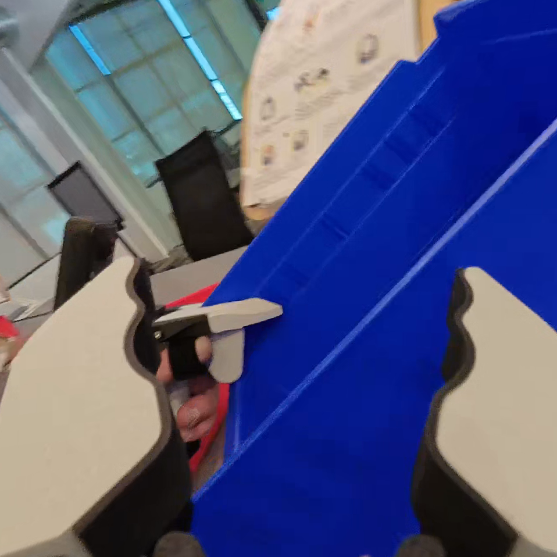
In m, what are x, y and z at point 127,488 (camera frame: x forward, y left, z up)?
(0.066, 0.021, -0.030)

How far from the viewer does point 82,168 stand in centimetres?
211.3

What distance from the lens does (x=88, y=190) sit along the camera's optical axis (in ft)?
7.03

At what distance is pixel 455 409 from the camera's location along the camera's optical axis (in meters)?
0.08

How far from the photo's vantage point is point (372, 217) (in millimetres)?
334

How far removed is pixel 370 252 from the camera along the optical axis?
0.34 m

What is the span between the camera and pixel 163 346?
13.53 inches

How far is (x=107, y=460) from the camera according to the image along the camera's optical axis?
0.07 m

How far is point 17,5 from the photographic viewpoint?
4.60 metres

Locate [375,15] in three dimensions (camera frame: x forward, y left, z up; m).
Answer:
(0.540, -0.112, 0.296)

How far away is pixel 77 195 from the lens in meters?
2.16
